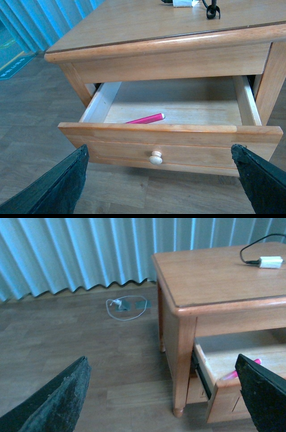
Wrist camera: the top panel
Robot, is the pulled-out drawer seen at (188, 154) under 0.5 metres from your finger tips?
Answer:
yes
